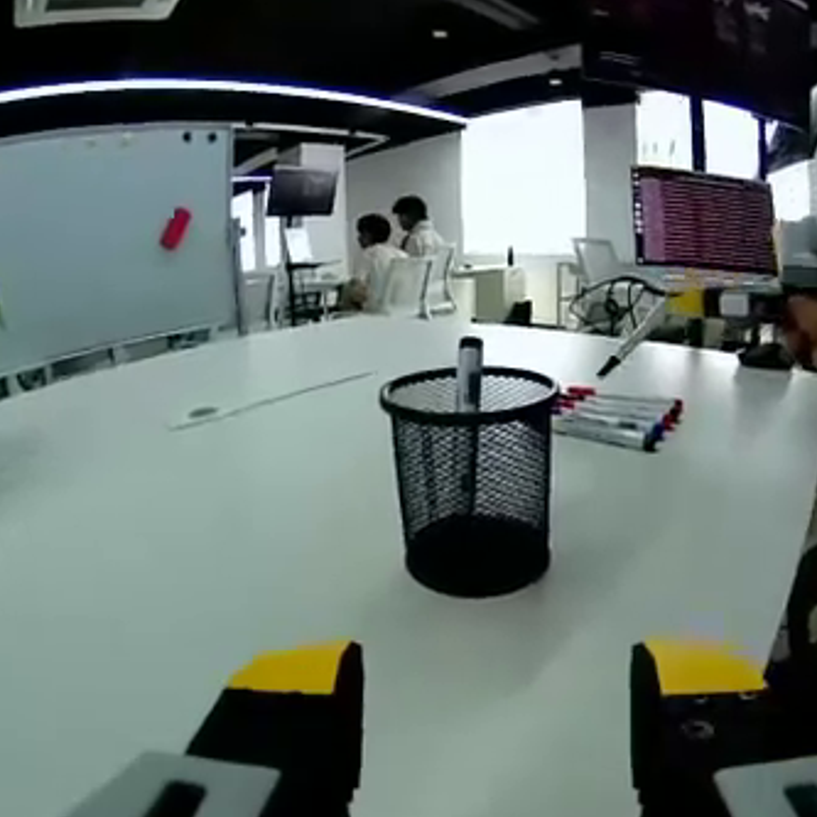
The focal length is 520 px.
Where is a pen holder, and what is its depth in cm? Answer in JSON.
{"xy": [474, 469], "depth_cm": 23.2}
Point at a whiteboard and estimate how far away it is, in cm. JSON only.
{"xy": [65, 212], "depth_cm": 90.3}
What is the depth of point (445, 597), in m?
0.258
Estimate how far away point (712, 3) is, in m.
0.737
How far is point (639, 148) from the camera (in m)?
4.383
